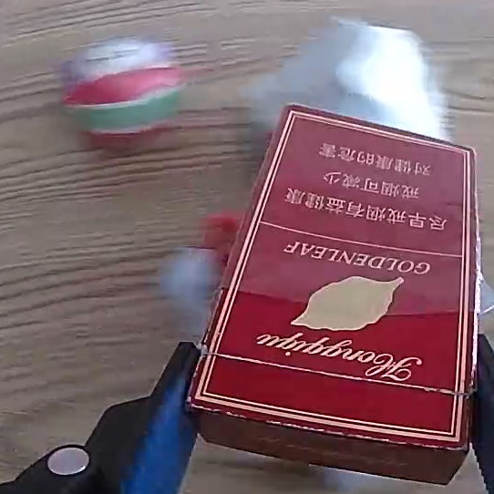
Q: Is the red box at (343, 277) over 3 cm wide?
A) No
B) Yes
A: B)
Q: Camera stays still; the red box at (343, 277) moves. Right or left to be horizontally centred?
A) right
B) left
A: B)
